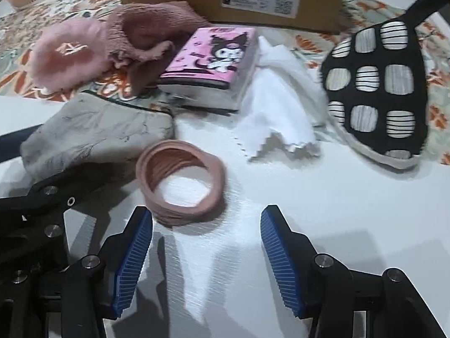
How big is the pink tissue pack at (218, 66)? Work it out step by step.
Actual size ≈ 5.8 cm
Endpoints: (170, 63), (253, 69)
Size in the image = sqrt((253 - 170)^2 + (69 - 63)^2) = 83 px
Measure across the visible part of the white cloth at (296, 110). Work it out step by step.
Actual size ≈ 5.6 cm
Endpoints: (245, 94), (326, 119)
Size in the image = sqrt((326 - 245)^2 + (119 - 94)^2) = 85 px
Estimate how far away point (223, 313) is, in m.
0.105
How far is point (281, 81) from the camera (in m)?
0.166
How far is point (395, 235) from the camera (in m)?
0.111
